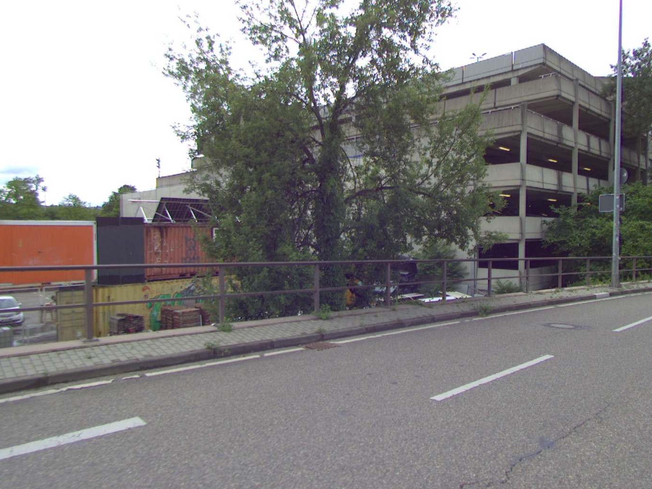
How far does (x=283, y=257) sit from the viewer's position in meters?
9.97

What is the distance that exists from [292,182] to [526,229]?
1887 cm

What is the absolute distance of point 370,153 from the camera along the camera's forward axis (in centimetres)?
1222

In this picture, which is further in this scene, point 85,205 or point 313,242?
point 85,205

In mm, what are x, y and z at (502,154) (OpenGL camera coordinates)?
(12787, 6310, -34100)

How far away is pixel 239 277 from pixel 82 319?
1341 cm

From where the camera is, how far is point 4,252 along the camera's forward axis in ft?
61.8

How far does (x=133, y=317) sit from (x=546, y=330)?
1708 cm

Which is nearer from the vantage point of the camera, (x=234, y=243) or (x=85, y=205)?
(x=234, y=243)

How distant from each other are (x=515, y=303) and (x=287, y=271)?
19.7 ft

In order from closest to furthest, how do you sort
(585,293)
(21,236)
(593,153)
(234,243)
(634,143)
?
(234,243)
(585,293)
(21,236)
(593,153)
(634,143)

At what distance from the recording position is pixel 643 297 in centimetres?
1438

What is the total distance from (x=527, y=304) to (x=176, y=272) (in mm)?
17121

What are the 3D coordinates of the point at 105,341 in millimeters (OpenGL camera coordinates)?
(-9331, -3964, -20106)

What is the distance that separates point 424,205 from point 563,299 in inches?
207

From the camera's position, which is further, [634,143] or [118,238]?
[634,143]

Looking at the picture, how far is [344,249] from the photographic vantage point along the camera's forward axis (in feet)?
46.8

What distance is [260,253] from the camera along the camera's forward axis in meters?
10.1

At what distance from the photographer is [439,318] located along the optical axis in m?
9.88

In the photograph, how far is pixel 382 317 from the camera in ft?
29.8

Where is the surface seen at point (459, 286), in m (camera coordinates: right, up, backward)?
(7.94, -2.42, -27.98)

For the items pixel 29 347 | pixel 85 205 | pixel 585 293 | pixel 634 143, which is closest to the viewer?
pixel 585 293

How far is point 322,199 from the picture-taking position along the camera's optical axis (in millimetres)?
11453
